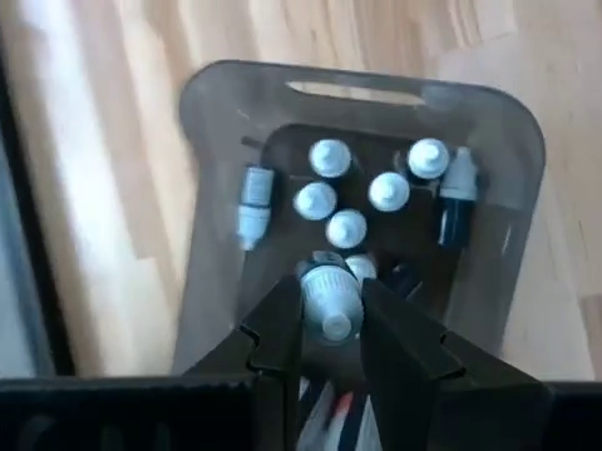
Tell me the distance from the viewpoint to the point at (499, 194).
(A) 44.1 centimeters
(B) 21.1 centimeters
(B) 21.1 centimeters
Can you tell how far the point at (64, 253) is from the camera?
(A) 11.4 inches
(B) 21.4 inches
(A) 11.4 inches
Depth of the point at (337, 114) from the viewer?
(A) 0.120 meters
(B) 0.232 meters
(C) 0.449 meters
(B) 0.232 meters
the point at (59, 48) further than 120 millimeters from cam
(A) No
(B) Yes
(B) Yes
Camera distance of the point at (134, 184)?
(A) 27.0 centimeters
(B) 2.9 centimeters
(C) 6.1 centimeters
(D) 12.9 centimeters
(A) 27.0 centimeters
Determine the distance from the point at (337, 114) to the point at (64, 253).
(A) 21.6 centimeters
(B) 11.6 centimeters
(A) 21.6 centimeters
